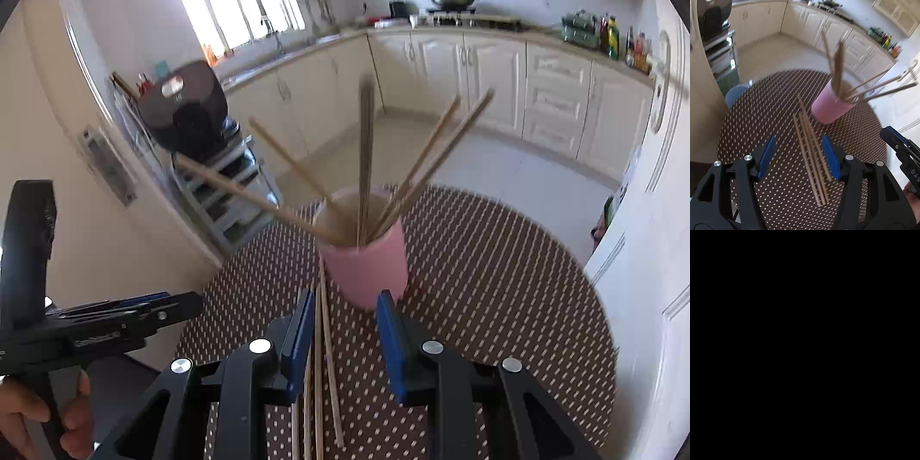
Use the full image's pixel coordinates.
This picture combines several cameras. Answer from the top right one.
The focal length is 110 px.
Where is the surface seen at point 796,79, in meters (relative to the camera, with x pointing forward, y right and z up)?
(0.331, -0.027, 0.113)

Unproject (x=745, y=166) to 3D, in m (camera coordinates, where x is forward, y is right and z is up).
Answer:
(0.062, -0.042, -0.037)

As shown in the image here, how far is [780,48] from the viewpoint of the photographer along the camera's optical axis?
1408 mm

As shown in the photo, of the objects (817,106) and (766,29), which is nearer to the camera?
(817,106)

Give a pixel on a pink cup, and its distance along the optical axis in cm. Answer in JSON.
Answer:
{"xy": [831, 109], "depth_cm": 23.4}

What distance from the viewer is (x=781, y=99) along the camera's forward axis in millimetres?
284

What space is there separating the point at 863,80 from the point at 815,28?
1144 millimetres

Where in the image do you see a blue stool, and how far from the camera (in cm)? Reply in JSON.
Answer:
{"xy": [734, 93], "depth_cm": 71.6}

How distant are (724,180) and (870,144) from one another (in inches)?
15.45

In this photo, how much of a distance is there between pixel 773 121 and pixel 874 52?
165.6 centimetres

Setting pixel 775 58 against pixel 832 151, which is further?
pixel 775 58

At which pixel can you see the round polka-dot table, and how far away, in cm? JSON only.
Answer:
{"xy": [766, 113], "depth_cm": 25.3}

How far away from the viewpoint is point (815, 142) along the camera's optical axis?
25.8 cm

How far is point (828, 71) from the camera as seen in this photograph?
1483 millimetres

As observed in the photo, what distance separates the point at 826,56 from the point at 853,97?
1.73 m

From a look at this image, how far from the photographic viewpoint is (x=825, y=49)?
5.035ft

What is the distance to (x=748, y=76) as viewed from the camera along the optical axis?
1.04m

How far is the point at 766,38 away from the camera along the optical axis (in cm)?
143.9

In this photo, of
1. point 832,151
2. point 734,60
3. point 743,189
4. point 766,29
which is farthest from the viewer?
point 766,29

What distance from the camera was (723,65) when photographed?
0.56m
